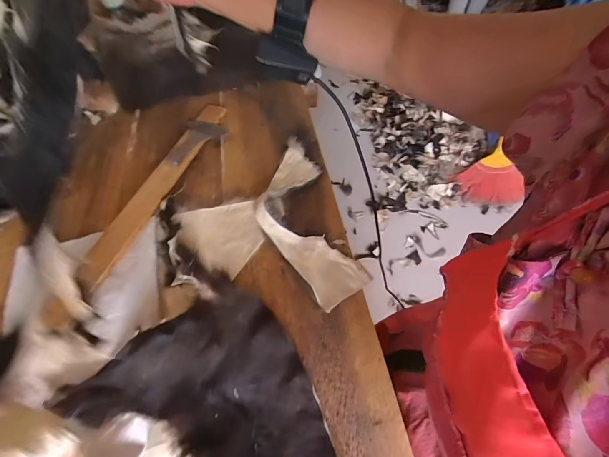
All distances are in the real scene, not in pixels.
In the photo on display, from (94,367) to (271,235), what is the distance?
0.918 ft

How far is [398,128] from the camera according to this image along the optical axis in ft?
5.785

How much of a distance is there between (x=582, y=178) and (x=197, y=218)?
1.534 feet

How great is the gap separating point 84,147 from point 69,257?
401 millimetres

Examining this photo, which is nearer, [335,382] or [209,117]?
[335,382]

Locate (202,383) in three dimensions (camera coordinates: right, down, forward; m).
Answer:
(-0.124, 0.188, 0.370)

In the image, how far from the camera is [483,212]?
1.550 meters

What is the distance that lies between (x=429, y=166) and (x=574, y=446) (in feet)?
5.409

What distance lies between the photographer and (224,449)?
1.119ft

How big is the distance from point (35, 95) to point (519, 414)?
0.466 metres

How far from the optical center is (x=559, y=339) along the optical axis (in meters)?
0.191

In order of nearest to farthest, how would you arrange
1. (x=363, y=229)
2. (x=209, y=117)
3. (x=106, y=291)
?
(x=106, y=291)
(x=209, y=117)
(x=363, y=229)

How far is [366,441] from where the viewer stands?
0.368 meters

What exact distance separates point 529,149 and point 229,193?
1.477 ft

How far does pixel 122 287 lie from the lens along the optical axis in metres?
0.425

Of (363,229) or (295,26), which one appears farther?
(363,229)

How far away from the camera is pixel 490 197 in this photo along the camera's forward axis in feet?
5.098

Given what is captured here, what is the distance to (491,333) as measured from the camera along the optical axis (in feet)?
0.667

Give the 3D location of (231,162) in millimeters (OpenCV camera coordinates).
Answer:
(-140, -126, 588)

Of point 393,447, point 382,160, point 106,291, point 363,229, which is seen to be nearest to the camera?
point 393,447

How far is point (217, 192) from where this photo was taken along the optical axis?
1.808 feet

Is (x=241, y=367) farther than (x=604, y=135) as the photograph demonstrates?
Yes

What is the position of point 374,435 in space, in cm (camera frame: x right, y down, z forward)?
(8.5, 25.1, 37.2)
